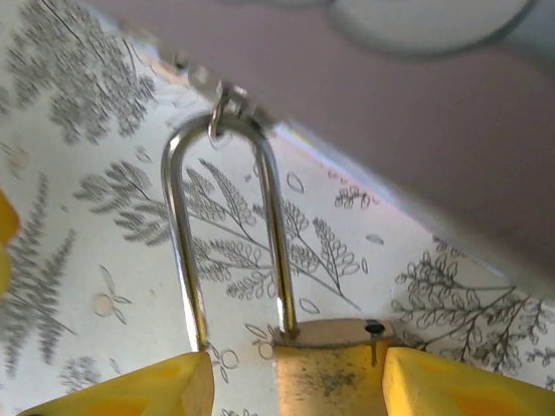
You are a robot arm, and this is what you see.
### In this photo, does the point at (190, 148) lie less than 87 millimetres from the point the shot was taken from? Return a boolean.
false

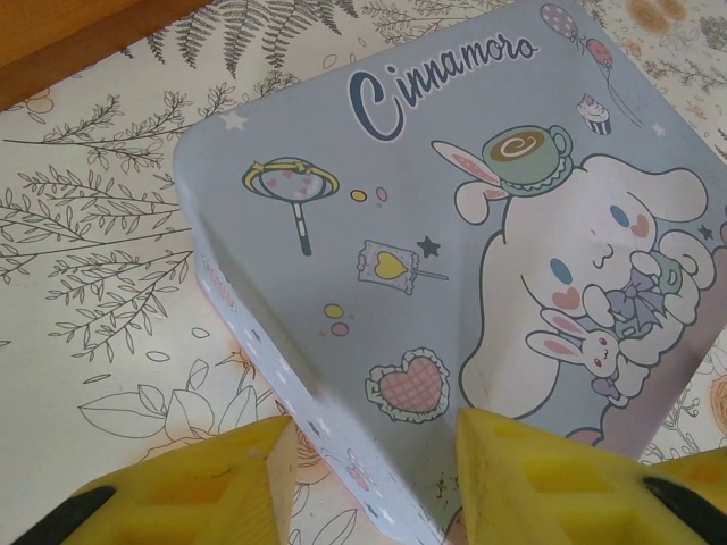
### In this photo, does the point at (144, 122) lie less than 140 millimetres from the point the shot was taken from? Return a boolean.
false

